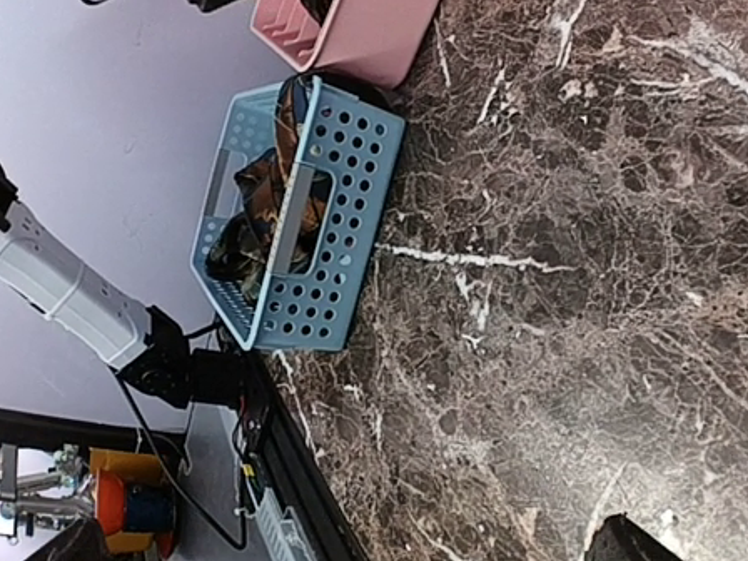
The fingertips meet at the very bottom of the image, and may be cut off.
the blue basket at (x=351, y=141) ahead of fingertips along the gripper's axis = 35.1 centimeters
